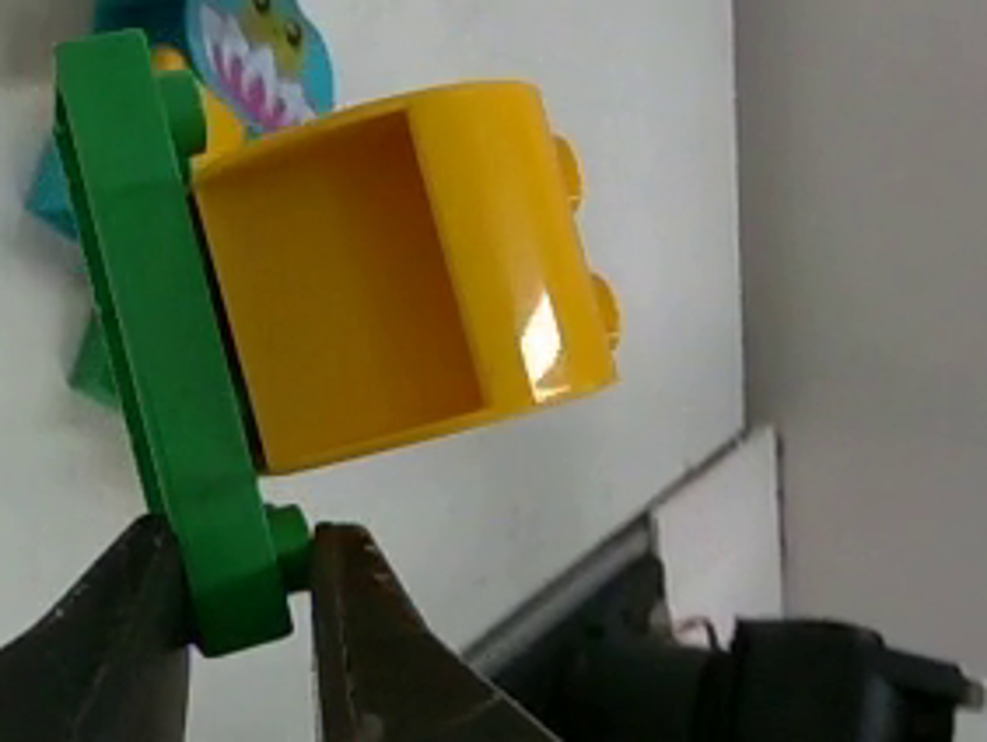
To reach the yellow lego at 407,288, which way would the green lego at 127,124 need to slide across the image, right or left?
right

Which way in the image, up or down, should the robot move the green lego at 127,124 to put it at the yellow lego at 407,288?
down

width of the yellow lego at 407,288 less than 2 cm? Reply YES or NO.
NO

